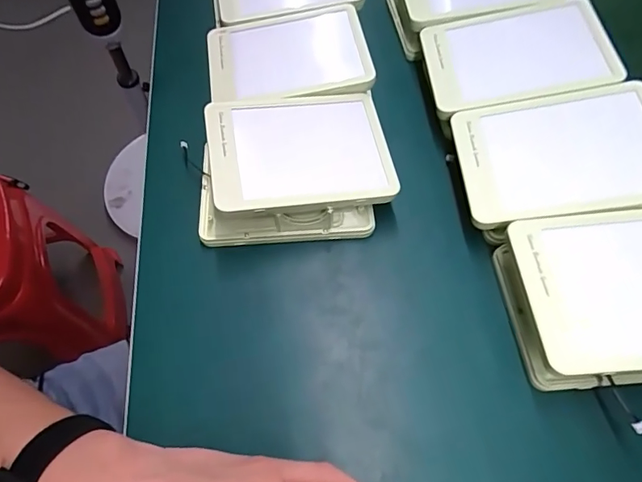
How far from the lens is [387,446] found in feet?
0.96

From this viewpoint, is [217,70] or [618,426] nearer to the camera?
[618,426]

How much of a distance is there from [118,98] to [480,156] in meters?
0.83

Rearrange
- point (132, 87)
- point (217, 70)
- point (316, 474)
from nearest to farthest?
point (316, 474)
point (217, 70)
point (132, 87)

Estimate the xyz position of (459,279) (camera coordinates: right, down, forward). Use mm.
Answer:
(98, 27, 338)

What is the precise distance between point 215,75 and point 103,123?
0.68 m

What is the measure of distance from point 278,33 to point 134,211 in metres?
0.91

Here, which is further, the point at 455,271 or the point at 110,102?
the point at 110,102

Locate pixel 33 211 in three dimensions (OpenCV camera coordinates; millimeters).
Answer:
(-540, -55, 819)

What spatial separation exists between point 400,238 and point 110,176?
0.99 meters

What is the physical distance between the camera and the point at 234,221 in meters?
0.35

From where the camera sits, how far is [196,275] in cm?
36.7

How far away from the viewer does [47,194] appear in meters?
1.17

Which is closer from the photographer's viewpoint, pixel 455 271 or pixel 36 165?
pixel 455 271

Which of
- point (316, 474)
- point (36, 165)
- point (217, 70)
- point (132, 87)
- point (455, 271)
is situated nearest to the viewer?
point (316, 474)

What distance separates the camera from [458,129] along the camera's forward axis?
1.183 feet

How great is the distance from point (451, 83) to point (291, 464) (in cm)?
32.1

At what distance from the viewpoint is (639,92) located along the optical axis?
342 mm

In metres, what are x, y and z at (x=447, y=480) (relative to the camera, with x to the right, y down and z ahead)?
(0.075, 0.142, 0.283)

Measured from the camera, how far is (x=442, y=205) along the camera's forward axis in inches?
14.45

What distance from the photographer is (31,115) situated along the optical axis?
101.9 cm

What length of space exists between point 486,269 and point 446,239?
0.04 m

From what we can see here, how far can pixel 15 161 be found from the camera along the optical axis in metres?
1.12
